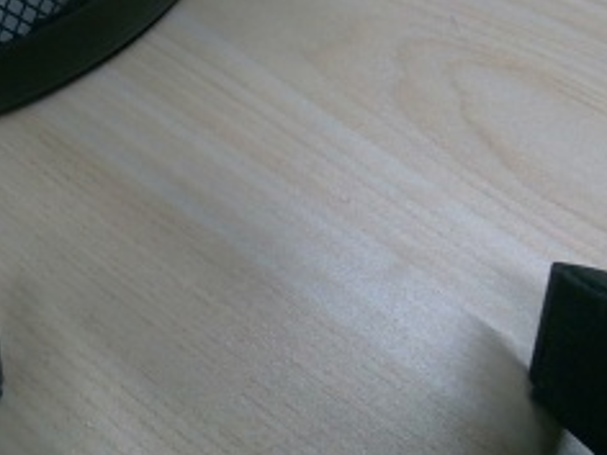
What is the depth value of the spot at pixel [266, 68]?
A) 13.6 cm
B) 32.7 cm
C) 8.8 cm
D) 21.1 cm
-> A
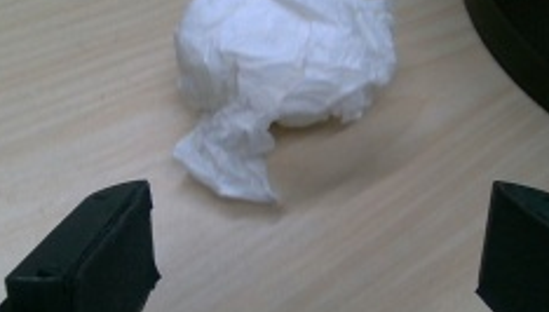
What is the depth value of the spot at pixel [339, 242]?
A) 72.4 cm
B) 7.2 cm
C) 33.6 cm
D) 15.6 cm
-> D
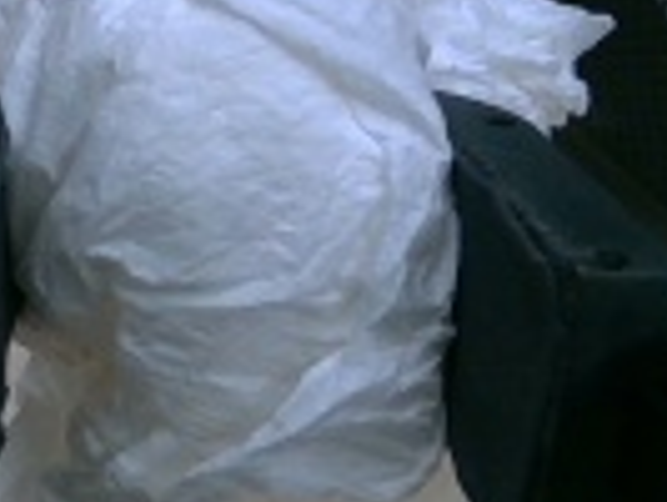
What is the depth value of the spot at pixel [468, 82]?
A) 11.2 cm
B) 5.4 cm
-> A
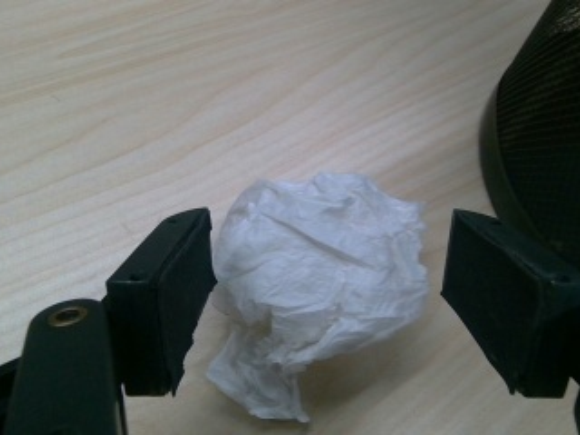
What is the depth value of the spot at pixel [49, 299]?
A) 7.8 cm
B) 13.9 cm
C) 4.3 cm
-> B
